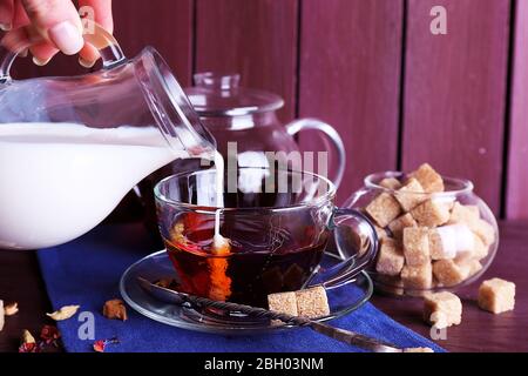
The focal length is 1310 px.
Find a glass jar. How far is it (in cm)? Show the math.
Pixel: (427, 235)
Edges: (345, 205), (493, 259)
Size in pixels = sqrt((493 - 345)^2 + (259 - 205)^2) = 158 px
Real size: about 9.5 cm
Distance = focal length * real size / size in pixels = 1310 * 9.5 / 158 = 78.8 cm
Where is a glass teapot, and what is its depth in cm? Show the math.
Pixel: (257, 125)
Edges: (185, 89), (344, 168)
Size in pixels = sqrt((344 - 185)^2 + (168 - 89)^2) = 178 px
Real size: about 11.5 cm
Distance = focal length * real size / size in pixels = 1310 * 11.5 / 178 = 84.6 cm
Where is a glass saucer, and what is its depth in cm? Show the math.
Pixel: (235, 323)
Edges: (124, 300), (371, 295)
Size in pixels = sqrt((371 - 124)^2 + (300 - 295)^2) = 247 px
Real size: about 14.0 cm
Distance = focal length * real size / size in pixels = 1310 * 14.0 / 247 = 74.3 cm
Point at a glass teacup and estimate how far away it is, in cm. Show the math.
Pixel: (256, 232)
Edges: (160, 229), (376, 236)
Size in pixels = sqrt((376 - 160)^2 + (236 - 229)^2) = 216 px
Real size: about 12.0 cm
Distance = focal length * real size / size in pixels = 1310 * 12.0 / 216 = 72.8 cm
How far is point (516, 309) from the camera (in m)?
0.765
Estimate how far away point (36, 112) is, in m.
0.744
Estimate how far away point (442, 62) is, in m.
0.999
